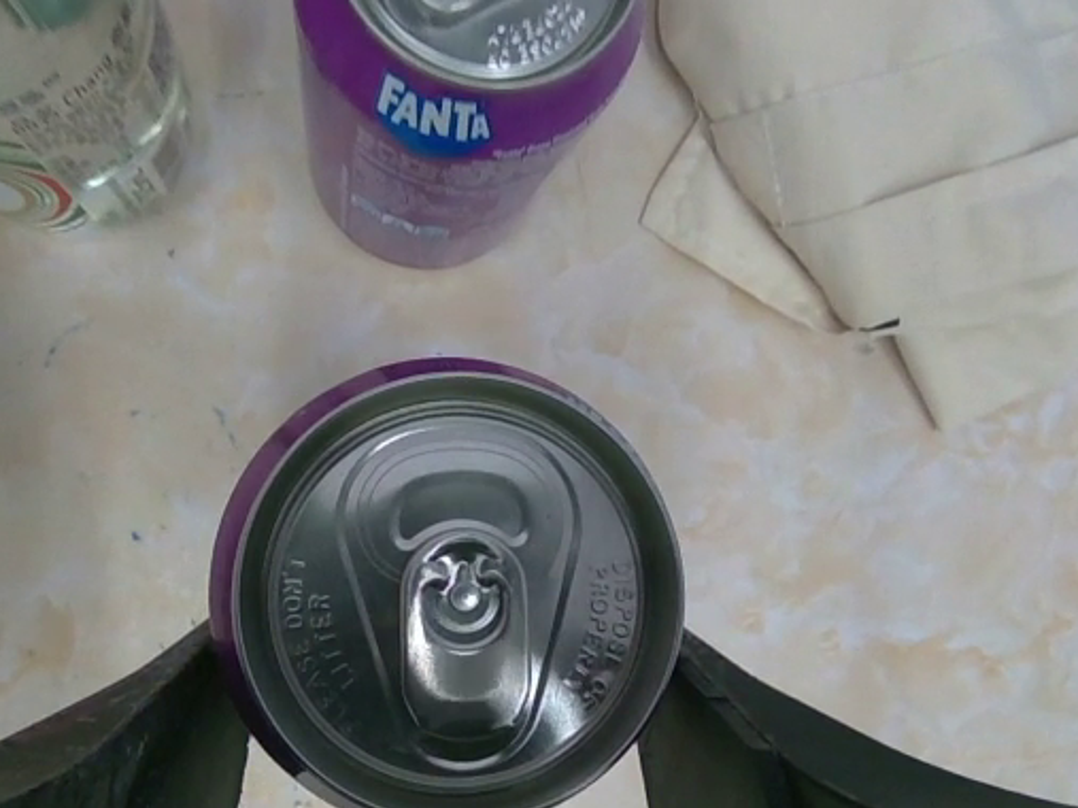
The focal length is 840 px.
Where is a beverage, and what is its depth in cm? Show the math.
Position in the image: (449, 575)
Edges: (226, 668), (668, 520)
Apparent size = √((668 − 226)² + (668 − 520)²) = 466 px
Real size ≈ 5.9 cm
Depth = focal length × real size / apparent size = 840 × 5.9 / 466 = 10.6 cm
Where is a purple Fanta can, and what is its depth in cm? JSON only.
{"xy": [445, 105], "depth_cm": 14.2}
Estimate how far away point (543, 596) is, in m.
0.104
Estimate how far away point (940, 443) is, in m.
0.278
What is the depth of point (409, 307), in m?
0.248
